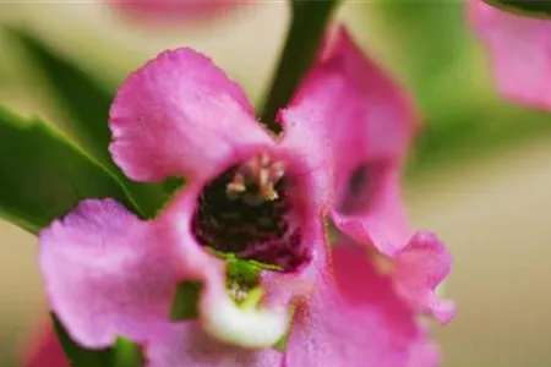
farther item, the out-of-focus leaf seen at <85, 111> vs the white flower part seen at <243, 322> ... out-of-focus leaf
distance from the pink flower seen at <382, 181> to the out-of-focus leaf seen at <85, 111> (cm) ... 2.1
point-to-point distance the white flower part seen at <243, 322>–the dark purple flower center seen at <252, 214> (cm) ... 0.9
